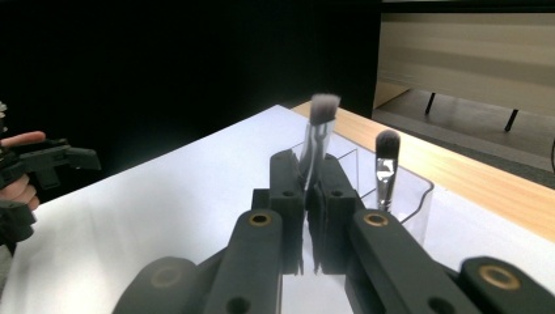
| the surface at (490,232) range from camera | 28 cm |
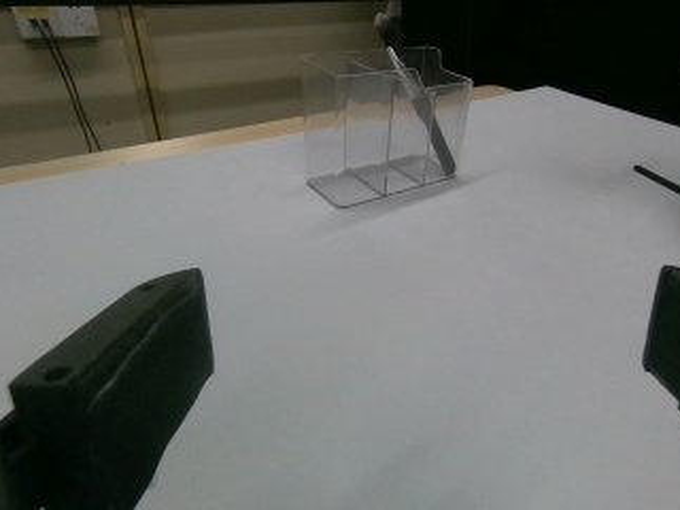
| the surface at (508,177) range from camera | 41 cm |
